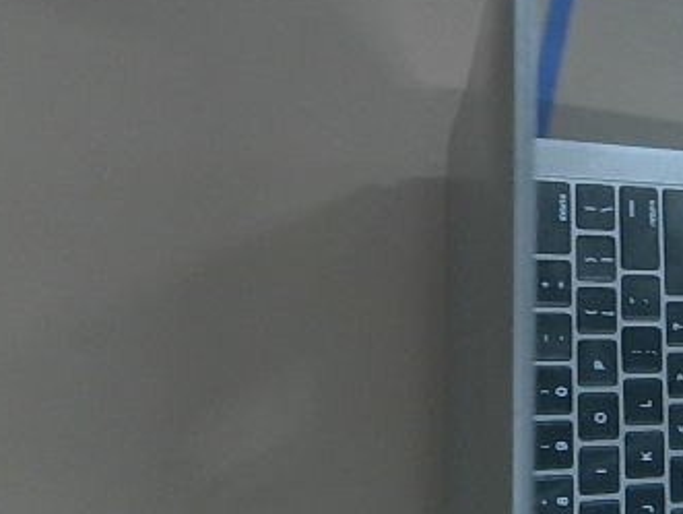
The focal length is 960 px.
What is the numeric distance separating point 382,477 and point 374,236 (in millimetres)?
86

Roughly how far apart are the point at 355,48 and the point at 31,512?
0.192 meters

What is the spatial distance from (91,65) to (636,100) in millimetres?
204

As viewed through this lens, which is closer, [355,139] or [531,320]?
[531,320]

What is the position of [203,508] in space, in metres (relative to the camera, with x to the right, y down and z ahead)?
(-0.046, 0.084, 0.328)

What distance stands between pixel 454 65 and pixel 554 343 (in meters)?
0.111

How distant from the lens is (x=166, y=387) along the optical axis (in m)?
0.330

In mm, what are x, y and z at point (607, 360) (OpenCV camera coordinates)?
(94, 37, 333)

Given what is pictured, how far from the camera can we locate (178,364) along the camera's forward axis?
0.331m

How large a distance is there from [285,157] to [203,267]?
0.048m

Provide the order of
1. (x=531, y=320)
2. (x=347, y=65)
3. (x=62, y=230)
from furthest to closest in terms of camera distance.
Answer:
1. (x=347, y=65)
2. (x=62, y=230)
3. (x=531, y=320)

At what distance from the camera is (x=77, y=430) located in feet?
1.061

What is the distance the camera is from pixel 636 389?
33.4 centimetres

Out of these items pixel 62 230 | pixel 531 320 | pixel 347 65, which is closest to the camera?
pixel 531 320

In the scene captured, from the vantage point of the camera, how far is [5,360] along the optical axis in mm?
322

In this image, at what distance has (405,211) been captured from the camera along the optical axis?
349 mm

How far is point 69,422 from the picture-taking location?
1.061 ft

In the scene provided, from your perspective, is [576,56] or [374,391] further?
[576,56]

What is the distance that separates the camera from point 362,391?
34.1 cm

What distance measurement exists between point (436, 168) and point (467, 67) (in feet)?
0.136

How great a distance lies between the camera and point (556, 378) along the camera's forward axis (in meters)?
0.329

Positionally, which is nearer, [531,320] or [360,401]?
[531,320]

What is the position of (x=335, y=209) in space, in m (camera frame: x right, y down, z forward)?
(-0.002, -0.017, 0.345)
